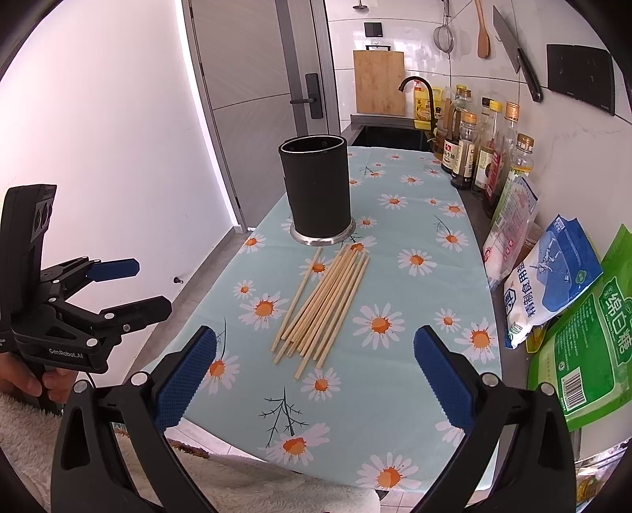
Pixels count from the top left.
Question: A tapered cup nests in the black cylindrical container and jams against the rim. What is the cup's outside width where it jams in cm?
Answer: 10 cm

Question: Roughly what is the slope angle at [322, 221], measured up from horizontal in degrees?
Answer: 89°

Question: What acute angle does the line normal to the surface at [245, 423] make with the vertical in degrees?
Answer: 0°

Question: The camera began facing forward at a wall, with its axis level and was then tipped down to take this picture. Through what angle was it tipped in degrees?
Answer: 41°

